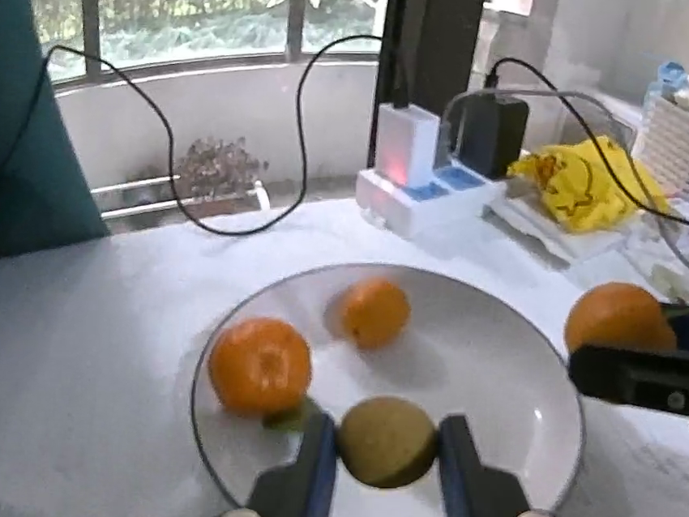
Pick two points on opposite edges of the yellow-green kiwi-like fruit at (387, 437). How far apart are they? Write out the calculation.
Physical size ≈ 2.2 cm
Endpoints: (387, 396), (387, 489)
Size in the image = 489 - 396 = 93 px
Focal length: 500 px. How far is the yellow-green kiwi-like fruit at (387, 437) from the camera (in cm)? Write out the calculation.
Depth = focal length · physical size / size in the image = 500 · 2.2 / 93 = 11.8 cm
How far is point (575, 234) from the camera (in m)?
0.35
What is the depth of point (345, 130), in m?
1.89
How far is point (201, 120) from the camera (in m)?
1.60
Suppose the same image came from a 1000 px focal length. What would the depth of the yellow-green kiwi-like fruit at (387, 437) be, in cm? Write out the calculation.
Depth = focal length · physical size / size in the image = 1000 · 2.2 / 93 = 23.7 cm
